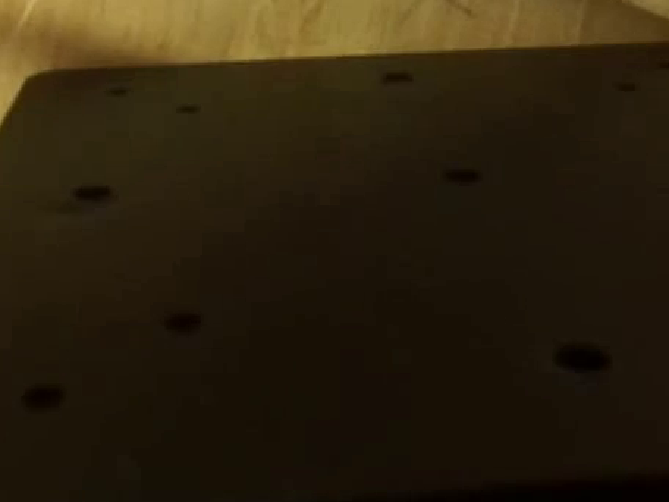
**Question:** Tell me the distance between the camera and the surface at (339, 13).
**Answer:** 20.4 centimetres

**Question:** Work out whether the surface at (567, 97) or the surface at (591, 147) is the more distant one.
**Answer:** the surface at (567, 97)

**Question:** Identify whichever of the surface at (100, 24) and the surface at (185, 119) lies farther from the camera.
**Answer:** the surface at (100, 24)

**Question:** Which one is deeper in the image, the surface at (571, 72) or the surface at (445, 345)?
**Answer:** the surface at (571, 72)

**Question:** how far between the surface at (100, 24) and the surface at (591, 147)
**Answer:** 9.6 centimetres

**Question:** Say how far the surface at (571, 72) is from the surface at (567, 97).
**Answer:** 1.6 centimetres

